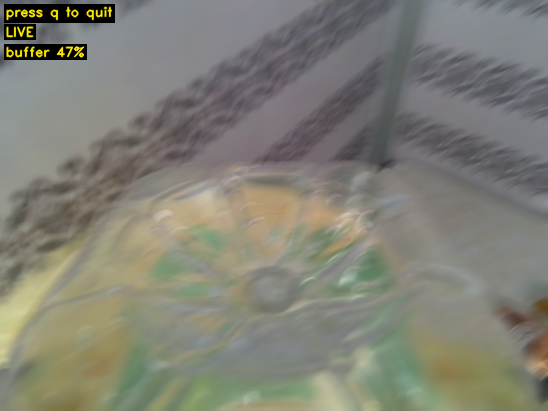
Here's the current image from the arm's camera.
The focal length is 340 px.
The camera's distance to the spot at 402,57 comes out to 55.5 centimeters.
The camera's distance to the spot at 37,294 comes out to 26.4 centimeters.
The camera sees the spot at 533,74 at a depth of 47.0 centimeters.
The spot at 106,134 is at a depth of 24.1 centimeters.
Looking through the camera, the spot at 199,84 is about 28.4 centimeters away.
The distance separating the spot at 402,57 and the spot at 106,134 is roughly 50.1 centimeters.
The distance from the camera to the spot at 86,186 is 24.9 centimeters.
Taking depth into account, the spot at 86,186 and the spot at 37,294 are 9.8 centimeters apart.
